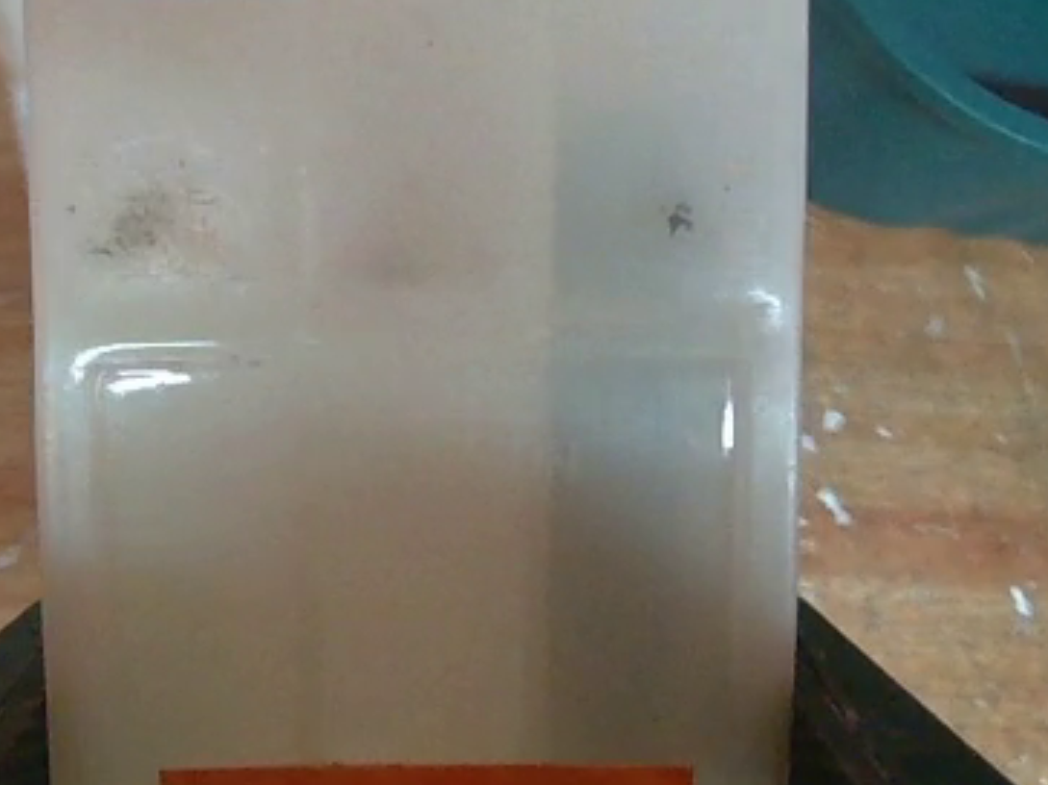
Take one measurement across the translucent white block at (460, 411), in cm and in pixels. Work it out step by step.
Actual size: about 4.8 cm
Opposite edges: (36, 411), (798, 411)
Apparent size = 798 - 36 = 762 px
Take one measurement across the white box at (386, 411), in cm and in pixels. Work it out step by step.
Actual size: about 4.8 cm
Opposite edges: (36, 411), (798, 411)
Apparent size = 798 - 36 = 762 px
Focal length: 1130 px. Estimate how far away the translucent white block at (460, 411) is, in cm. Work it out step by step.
Depth = focal length * actual size / apparent size = 1130 * 4.8 / 762 = 7.1 cm
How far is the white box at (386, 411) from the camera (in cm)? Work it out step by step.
Depth = focal length * actual size / apparent size = 1130 * 4.8 / 762 = 7.1 cm
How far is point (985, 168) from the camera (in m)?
0.19
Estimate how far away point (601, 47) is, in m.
0.07
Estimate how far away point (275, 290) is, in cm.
7.1
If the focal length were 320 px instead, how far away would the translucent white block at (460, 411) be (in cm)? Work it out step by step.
Depth = focal length * actual size / apparent size = 320 * 4.8 / 762 = 2.0 cm
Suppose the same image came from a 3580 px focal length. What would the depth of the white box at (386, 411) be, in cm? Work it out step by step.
Depth = focal length * actual size / apparent size = 3580 * 4.8 / 762 = 22.6 cm
